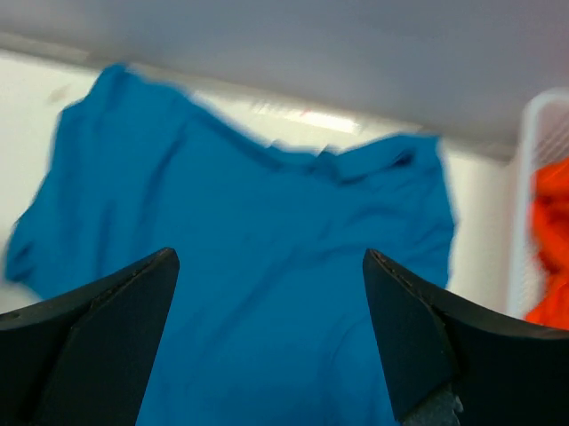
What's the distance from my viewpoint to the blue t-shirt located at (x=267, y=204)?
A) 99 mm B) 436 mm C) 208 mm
B
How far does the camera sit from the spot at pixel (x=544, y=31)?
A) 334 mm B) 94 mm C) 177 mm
A
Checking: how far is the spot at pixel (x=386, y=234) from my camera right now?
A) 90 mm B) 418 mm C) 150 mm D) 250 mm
B
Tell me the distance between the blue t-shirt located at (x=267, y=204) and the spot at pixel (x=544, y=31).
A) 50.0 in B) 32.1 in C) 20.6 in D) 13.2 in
D
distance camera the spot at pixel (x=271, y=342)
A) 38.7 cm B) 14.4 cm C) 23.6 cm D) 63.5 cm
A
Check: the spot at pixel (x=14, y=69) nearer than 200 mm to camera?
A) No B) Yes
A
